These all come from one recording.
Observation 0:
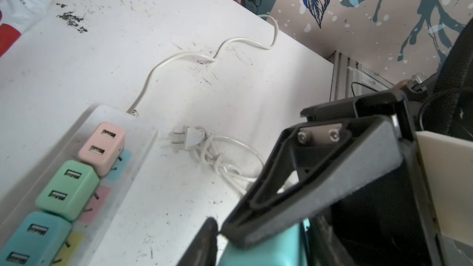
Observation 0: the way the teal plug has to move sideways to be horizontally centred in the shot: right.
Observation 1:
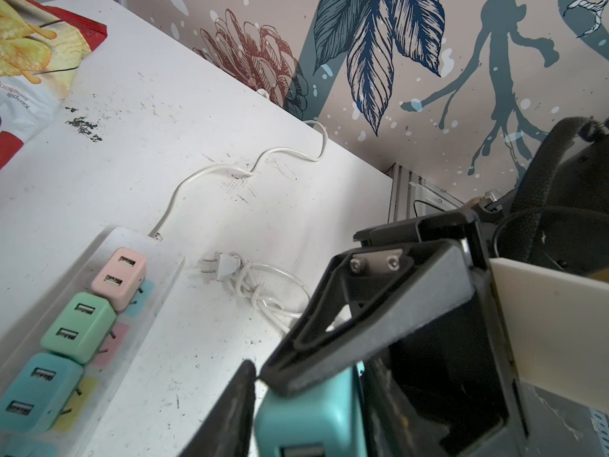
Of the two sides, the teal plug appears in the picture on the left.
